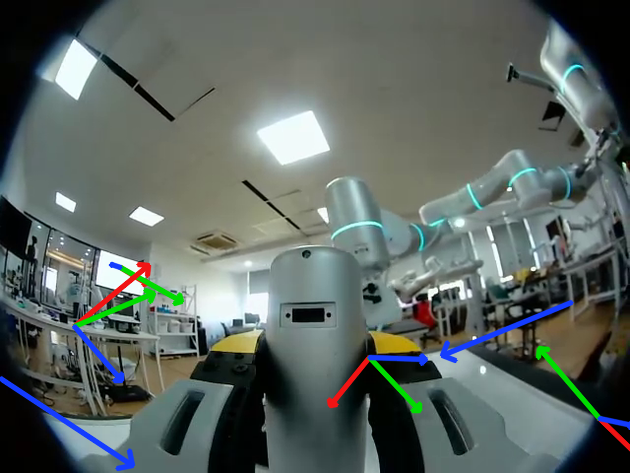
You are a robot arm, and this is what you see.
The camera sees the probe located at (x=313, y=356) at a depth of 0.08 meters.
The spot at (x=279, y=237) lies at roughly 4.39 meters from the camera.
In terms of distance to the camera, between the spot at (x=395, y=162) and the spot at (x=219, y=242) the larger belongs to the spot at (x=219, y=242).
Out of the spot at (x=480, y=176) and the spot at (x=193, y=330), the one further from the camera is the spot at (x=193, y=330).
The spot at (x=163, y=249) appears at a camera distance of 3.98 meters.
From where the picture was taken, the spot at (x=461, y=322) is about 3.62 meters away.
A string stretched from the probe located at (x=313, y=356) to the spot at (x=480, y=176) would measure 3.85 meters.
